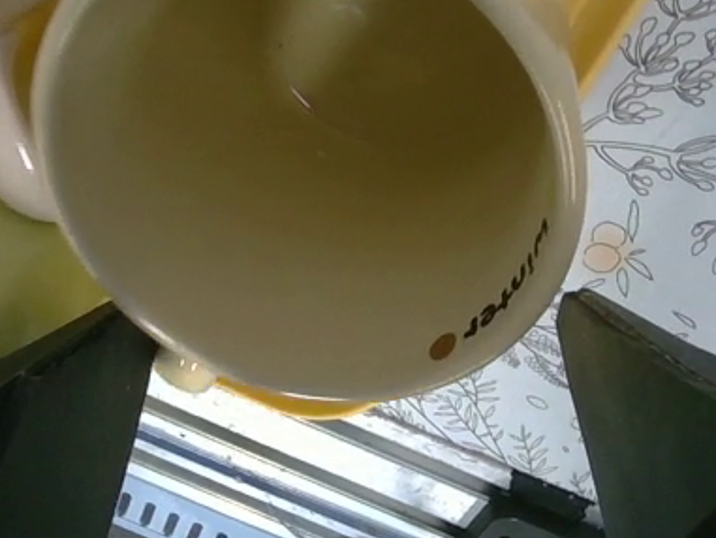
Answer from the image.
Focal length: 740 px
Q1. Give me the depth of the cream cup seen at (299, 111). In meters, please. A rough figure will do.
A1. Depth: 0.19 meters.

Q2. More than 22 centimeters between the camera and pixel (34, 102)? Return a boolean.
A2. False

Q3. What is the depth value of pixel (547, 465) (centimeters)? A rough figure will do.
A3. It's about 27 centimeters away.

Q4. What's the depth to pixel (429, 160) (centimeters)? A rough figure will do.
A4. Maybe 18 centimeters.

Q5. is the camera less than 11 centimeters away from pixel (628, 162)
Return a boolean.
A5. False

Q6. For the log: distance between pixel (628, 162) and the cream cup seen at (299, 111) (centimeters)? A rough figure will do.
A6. About 9 centimeters apart.

